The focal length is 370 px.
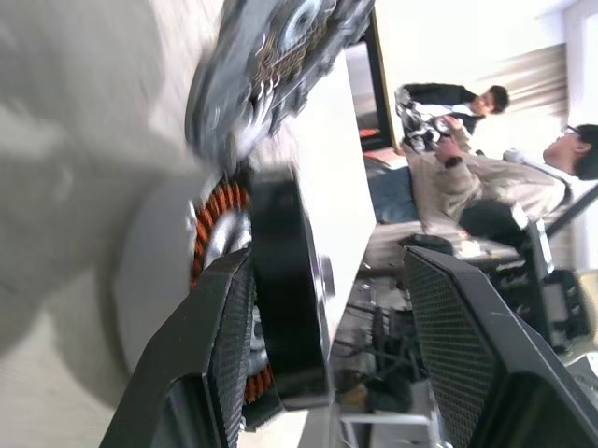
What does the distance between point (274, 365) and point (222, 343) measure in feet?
0.079

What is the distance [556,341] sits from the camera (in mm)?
188

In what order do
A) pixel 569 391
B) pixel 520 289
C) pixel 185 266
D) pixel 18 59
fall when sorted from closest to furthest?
pixel 569 391 < pixel 18 59 < pixel 185 266 < pixel 520 289

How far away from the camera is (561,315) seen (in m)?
0.189

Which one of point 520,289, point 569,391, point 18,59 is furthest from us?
point 520,289

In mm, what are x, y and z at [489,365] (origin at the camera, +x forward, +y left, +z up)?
(60, -32, -23)

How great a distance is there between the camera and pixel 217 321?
6.8cm

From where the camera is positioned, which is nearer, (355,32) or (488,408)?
(488,408)

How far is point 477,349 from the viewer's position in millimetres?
63

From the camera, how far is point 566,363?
0.195m

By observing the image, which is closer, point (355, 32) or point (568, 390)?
point (568, 390)

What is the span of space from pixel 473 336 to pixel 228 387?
46 mm

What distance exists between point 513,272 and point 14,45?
0.239 m

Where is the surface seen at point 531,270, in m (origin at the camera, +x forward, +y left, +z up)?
(0.202, -0.130, -0.025)

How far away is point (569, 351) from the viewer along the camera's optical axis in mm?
187

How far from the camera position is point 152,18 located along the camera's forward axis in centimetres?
13.7

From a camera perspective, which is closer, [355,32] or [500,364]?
[500,364]

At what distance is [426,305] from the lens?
0.087 metres

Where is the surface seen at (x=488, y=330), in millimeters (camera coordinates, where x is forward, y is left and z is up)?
(63, -33, -18)

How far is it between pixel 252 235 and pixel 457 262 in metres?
0.048

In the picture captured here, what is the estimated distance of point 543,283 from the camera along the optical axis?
196 millimetres

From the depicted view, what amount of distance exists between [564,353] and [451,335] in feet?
0.542

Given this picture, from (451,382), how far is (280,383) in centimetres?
4.0
